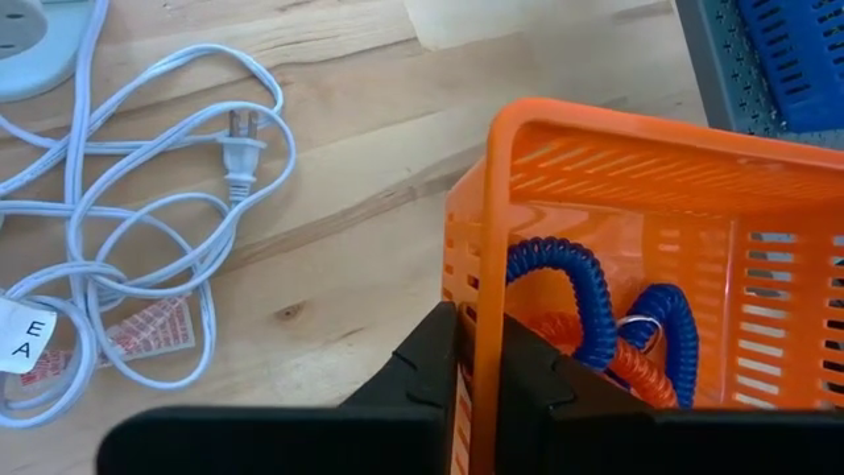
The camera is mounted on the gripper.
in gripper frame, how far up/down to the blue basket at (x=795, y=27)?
It's 8.4cm up.
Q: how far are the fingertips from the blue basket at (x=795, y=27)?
The gap is 23.9cm.
